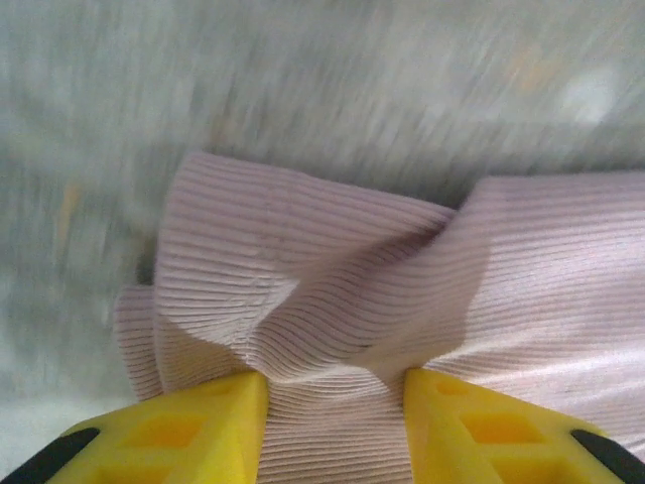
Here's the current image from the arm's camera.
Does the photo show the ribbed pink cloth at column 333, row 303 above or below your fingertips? above
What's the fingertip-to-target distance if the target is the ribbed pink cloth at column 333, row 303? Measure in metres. 0.03 m
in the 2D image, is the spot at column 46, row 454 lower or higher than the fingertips lower
